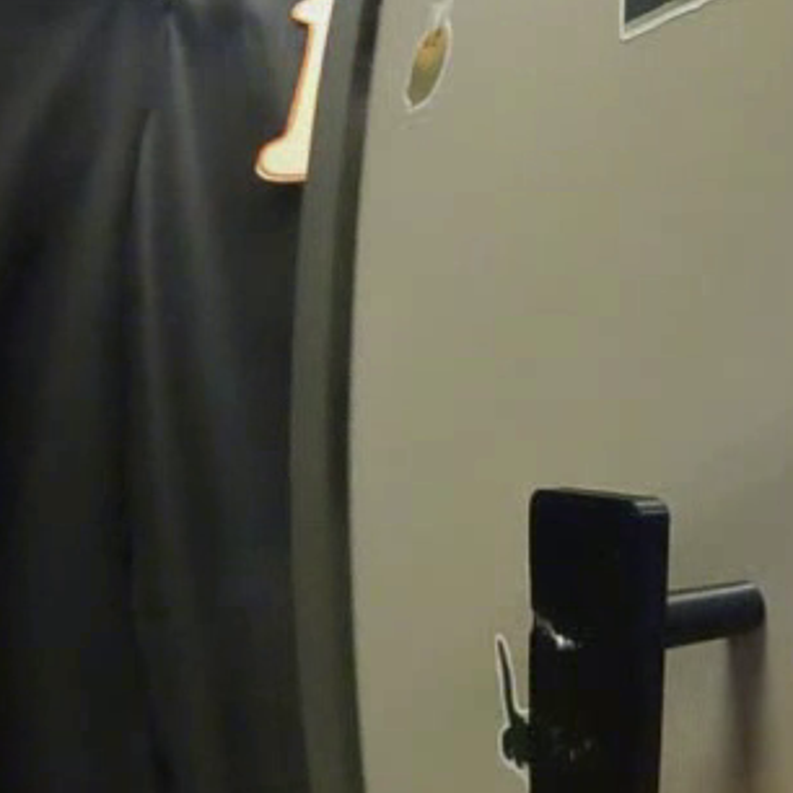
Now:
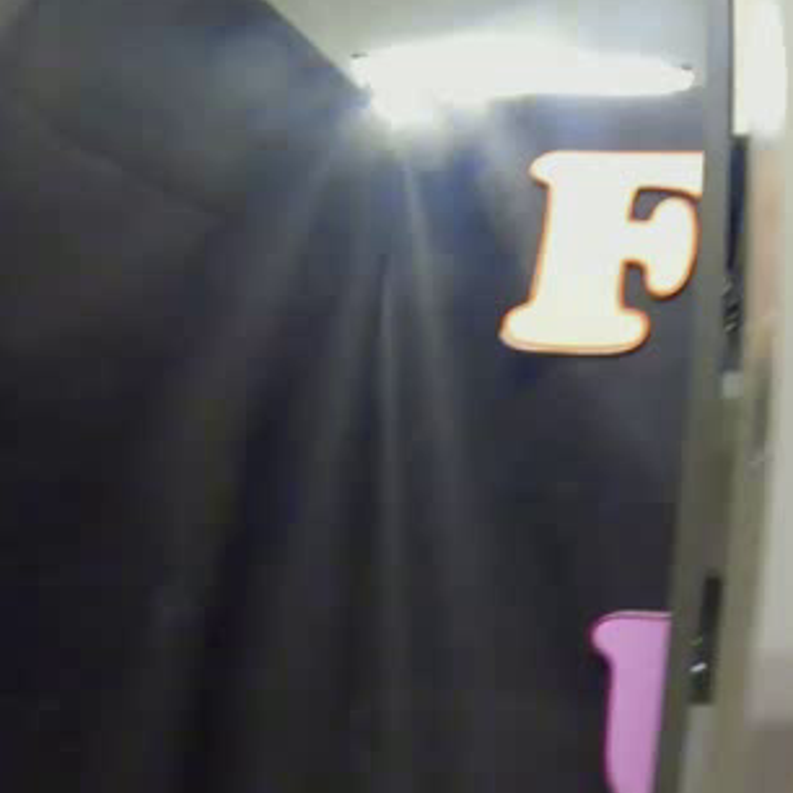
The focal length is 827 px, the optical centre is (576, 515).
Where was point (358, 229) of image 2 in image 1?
[115, 85]
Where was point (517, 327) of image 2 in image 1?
[270, 161]
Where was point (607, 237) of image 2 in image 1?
hidden
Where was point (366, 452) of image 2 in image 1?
[127, 313]
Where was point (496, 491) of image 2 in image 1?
[258, 338]
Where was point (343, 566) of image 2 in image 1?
[109, 434]
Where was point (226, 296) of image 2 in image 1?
out of view
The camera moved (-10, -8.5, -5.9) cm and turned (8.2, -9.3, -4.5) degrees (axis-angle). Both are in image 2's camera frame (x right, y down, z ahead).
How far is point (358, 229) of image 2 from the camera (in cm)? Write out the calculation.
Same point in image 1: (115, 85)
Lens distortion: too large to triangulate
Estimated depth ≈ 96.5 cm
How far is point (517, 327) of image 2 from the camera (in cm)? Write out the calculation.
Same point in image 1: (270, 161)
Lens distortion: too large to triangulate
Estimated depth ≈ 94.5 cm
